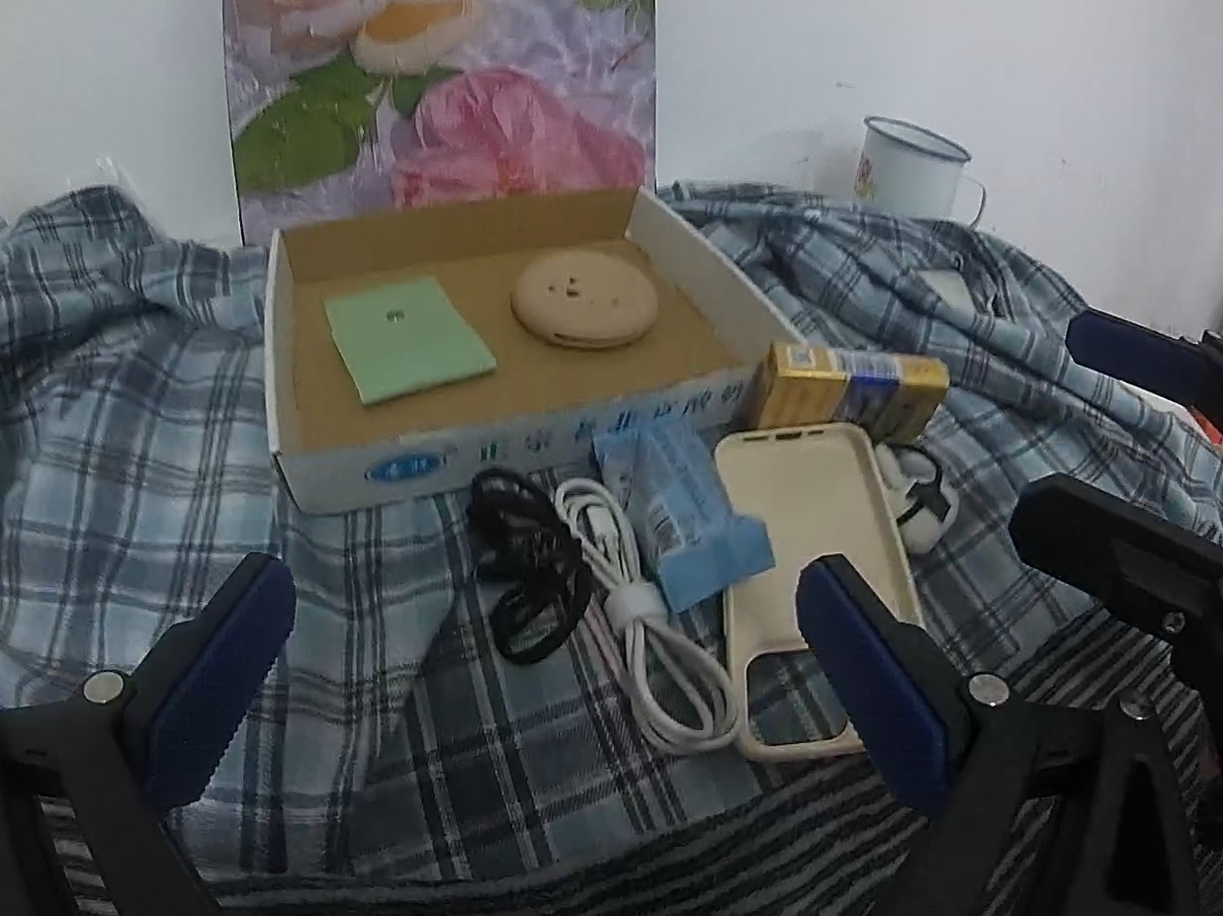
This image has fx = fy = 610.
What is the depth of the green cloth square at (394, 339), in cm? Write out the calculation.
Actual size: about 6.9 cm
Edge pixels: (340, 354), (464, 320)
Size in the image = sqrt((464 - 340)^2 + (354 - 320)^2) = 129 px
Depth = focal length * actual size / size in the image = 610 * 6.9 / 129 = 32.6 cm
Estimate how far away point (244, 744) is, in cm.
15.5
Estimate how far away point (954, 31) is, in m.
0.471
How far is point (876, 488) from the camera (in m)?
0.220
